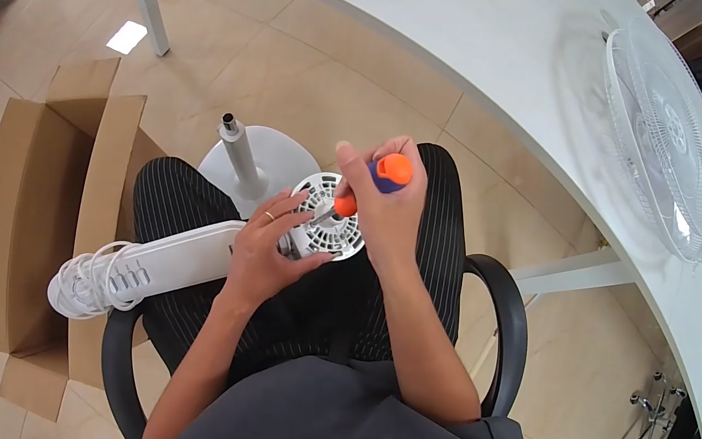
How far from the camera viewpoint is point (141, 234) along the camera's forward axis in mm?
445

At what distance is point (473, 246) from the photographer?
3.920ft

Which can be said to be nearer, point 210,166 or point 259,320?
point 259,320

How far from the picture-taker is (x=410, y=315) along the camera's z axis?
0.312m

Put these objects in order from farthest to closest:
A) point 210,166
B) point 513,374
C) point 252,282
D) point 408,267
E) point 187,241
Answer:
point 210,166, point 513,374, point 187,241, point 252,282, point 408,267

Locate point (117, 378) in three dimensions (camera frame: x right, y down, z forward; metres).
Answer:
(-0.314, 0.212, 0.343)

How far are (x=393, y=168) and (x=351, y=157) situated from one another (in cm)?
3.5

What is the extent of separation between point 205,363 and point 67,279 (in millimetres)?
247

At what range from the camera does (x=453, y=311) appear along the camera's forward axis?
48.6 cm

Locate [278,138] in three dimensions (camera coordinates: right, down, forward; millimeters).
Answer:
(-240, -278, 1122)

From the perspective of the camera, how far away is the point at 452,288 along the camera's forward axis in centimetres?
49.7

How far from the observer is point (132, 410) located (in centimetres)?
33.8

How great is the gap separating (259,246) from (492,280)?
35.0 centimetres

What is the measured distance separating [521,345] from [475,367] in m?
0.792

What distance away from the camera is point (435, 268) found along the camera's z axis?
0.488m

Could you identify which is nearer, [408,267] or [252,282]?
[408,267]

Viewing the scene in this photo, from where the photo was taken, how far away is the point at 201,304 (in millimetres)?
425

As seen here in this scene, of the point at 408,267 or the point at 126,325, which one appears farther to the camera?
the point at 126,325

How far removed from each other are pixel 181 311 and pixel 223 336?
0.115 meters

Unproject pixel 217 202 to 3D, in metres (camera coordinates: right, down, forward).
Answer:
(-0.216, -0.030, 0.523)

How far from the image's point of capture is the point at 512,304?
1.522 feet

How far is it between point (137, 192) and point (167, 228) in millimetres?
103

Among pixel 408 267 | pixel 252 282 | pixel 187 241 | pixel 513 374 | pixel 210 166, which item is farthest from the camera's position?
pixel 210 166
